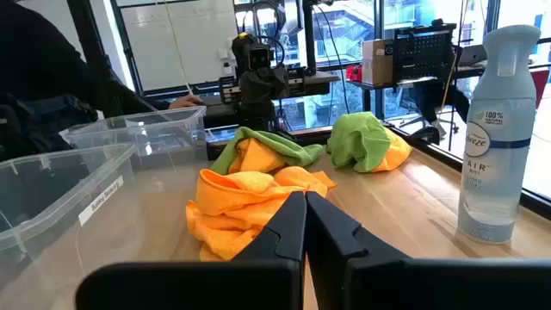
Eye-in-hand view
camera depth of the pale blue spray bottle: 0.292 m
length of the pale blue spray bottle: 0.241 m
